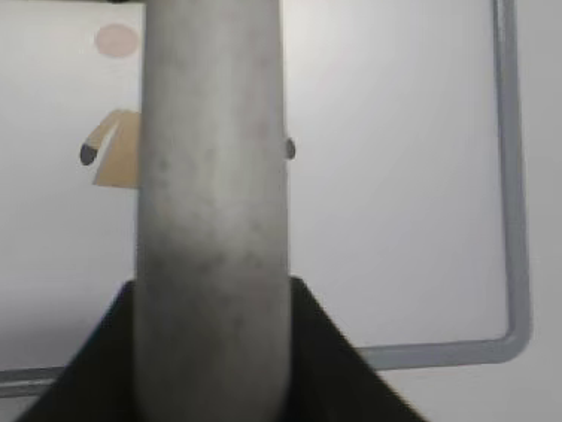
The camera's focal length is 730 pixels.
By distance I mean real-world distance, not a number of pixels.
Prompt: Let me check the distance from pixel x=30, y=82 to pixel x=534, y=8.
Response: ~16.0 cm

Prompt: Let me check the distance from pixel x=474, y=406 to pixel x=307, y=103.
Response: ~11.0 cm

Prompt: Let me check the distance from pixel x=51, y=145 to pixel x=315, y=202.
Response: ~8.2 cm

